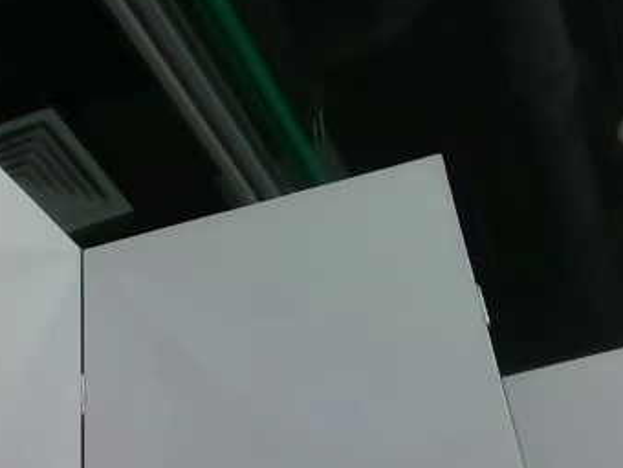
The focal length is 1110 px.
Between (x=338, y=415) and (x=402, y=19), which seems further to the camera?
(x=402, y=19)

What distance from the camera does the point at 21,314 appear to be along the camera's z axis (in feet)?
3.568

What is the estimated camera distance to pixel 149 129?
3.553 m

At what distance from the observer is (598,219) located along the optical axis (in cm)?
434.1

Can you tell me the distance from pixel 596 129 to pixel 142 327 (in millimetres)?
3046

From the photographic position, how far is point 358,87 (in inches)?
147.36

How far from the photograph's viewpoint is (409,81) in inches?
147.32

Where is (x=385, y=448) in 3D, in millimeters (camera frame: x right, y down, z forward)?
(69, 199, 1039)

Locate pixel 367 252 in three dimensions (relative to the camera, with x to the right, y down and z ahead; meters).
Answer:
(0.059, 0.019, 1.177)

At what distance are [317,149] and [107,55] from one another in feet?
2.904

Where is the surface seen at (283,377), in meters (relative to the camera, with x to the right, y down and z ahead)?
(-0.028, 0.144, 1.117)

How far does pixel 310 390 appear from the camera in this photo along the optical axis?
1100mm

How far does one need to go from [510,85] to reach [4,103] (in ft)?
5.403

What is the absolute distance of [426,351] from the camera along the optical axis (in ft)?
3.570

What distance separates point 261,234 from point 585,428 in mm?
635

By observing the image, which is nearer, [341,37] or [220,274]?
[220,274]

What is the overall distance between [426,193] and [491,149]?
2.866 metres

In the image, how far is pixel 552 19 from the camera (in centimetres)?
355.6

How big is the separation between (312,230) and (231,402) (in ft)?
0.707

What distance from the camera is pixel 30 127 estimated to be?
11.456 feet

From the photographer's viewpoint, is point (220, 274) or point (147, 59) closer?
point (220, 274)
